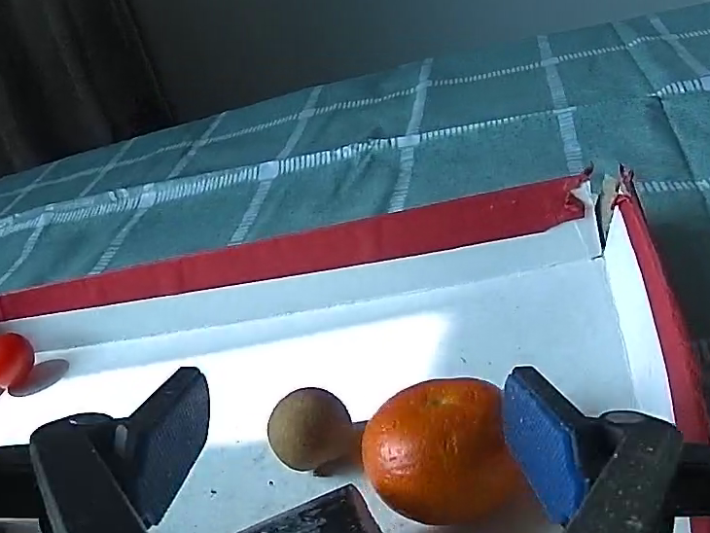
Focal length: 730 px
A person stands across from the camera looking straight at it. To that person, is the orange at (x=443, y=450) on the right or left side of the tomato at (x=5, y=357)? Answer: left
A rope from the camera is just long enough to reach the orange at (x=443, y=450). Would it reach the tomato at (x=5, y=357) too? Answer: no
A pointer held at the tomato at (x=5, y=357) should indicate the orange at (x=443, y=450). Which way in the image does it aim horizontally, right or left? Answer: right
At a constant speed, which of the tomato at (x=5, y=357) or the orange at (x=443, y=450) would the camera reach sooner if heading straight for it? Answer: the orange
